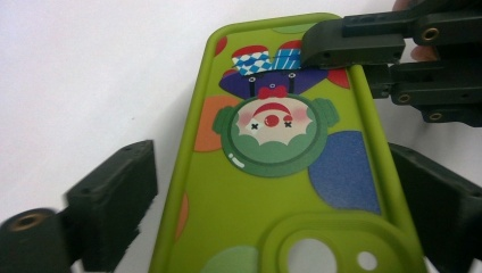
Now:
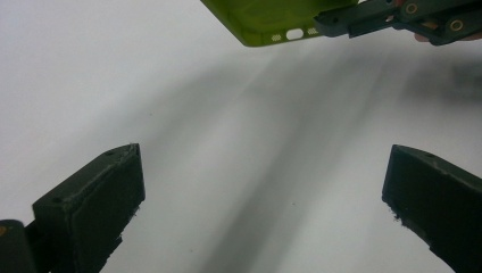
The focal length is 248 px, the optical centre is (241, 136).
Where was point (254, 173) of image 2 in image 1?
hidden
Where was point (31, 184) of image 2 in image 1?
[9, 196]
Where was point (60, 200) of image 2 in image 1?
on the gripper
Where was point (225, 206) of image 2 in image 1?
hidden
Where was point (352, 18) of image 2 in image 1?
moved
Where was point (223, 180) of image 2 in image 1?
hidden
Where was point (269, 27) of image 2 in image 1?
moved
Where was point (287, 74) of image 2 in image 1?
hidden
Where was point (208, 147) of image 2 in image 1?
hidden
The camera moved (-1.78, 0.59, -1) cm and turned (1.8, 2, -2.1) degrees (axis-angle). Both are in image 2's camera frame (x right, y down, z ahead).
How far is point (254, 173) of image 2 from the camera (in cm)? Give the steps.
Same point in image 1: hidden, so can't triangulate
Estimated depth ≈ 17.8 cm
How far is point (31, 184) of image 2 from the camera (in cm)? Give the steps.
Same point in image 1: (9, 196)
Lens distortion: small
Corrected for the turn = (9, 196) rotated by (-1.8, -2, 2.1) degrees = (-12, 197)
Shift in x = -12 - 31 = -43 px
Pixels from centre = -12 - 241 = -253 px
Depth = (focal length * move right - pixels from centre * move ahead) / shift = (248 * (-1.78) - (-253) * (-1)) / (-43) = (-441.44 - 253) / (-43) = -694.44 / (-43) = 16.1 cm
